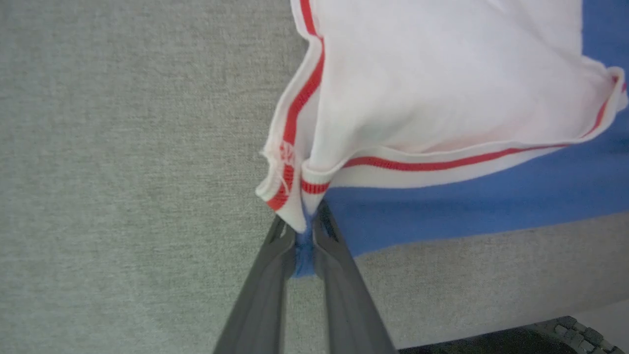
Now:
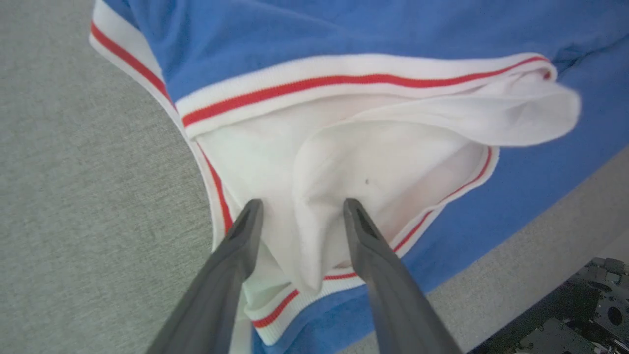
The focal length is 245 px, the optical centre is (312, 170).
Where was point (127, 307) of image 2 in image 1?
[170, 140]
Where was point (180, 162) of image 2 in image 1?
[277, 19]
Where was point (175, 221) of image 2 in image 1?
[251, 75]
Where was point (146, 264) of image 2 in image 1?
[206, 106]
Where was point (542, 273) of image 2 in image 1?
[580, 290]
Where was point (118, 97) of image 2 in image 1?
out of view
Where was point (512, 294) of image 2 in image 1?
[544, 298]
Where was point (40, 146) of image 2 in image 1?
out of view
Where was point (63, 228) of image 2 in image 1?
[134, 37]
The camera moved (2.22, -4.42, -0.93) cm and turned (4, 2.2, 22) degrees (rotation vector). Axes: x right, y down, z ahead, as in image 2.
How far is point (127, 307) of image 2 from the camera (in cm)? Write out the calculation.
In image 1: (170, 140)
Lens distortion: small
With the camera's turn undone = (170, 140) rotated by (-4, -2.2, -22) degrees = (159, 215)
Shift in y = 215 − 307 = -92 px
Pixels from centre = 215 − 170 = 45 px
Depth = (focal length × move down − pixels from centre × move ahead) ÷ shift = (245 × (-4.42) − 45 × (-0.93)) ÷ (-92) = (-1082.9 − (-41.85)) ÷ (-92) = -1041.05 ÷ (-92) = 11.3 cm
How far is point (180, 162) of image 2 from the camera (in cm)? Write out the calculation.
In image 1: (277, 19)
Lens distortion: small
With the camera's turn undone = (277, 19) rotated by (-4, -2.2, -22) degrees = (219, 65)
Shift in y = 65 − 162 = -97 px
Pixels from centre = 65 − 170 = -105 px
Depth = (focal length × move down − pixels from centre × move ahead) ÷ shift = (245 × (-4.42) − (-105) × (-0.93)) ÷ (-97) = (-1082.9 − 97.65) ÷ (-97) = -1180.55 ÷ (-97) = 12.2 cm
